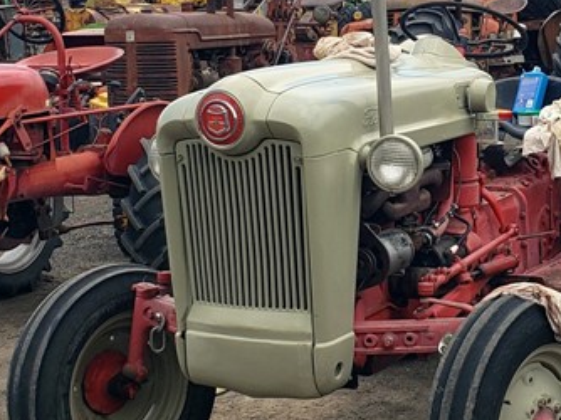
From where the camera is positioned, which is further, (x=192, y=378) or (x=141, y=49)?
(x=141, y=49)

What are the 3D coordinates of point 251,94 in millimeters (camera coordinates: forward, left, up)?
(3872, 85, 335)

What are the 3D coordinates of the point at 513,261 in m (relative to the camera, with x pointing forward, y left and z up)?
(4.75, -0.84, -0.19)

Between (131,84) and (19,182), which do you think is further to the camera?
(131,84)

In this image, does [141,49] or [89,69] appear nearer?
[89,69]

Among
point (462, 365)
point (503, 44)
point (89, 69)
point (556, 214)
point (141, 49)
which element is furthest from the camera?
point (141, 49)

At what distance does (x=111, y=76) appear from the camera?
9911 mm

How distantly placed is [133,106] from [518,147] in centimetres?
316

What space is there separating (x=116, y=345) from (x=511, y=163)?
5.47ft

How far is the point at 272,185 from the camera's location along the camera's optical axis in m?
3.87

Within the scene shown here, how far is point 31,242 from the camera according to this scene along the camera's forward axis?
8.17 m

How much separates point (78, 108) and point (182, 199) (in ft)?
12.3

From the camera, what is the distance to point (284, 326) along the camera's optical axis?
386cm

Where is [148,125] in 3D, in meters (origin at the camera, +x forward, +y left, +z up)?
(7.70, 0.75, 0.49)

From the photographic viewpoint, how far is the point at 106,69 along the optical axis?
9.09 m

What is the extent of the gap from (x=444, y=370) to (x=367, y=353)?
0.43 meters

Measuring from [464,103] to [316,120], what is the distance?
0.92 metres

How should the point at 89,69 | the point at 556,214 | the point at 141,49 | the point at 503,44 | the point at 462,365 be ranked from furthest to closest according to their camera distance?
the point at 141,49 > the point at 89,69 > the point at 503,44 > the point at 556,214 > the point at 462,365

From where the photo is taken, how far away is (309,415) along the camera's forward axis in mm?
5343

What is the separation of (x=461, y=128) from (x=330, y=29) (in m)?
8.85

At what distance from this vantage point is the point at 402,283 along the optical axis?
4.24m

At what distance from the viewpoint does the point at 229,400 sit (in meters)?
5.60

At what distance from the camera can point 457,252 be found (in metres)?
4.42
